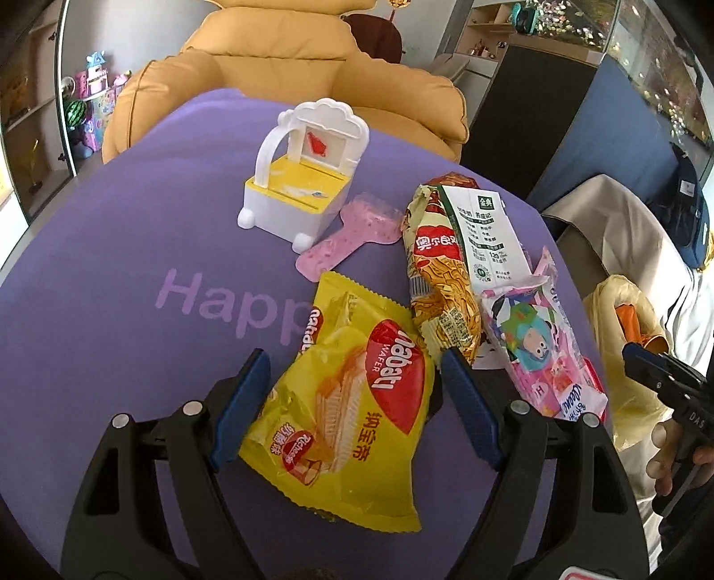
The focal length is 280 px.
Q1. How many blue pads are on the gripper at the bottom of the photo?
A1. Two pads

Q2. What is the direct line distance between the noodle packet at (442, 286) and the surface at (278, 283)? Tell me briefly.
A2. About 8.8 cm.

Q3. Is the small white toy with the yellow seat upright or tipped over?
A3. Upright

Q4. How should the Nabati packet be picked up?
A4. Grip it gently by its sides so the contents aren't crushed.

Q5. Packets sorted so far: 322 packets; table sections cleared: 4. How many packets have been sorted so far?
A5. So far, 322 packets have been sorted.

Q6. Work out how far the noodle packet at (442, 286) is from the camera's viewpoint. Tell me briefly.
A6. The noodle packet at (442, 286) sits about 12.3 cm away.

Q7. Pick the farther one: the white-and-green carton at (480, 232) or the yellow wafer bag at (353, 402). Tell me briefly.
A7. I think the white-and-green carton.

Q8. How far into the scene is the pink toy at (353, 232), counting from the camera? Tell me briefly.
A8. 19.3 cm or so.

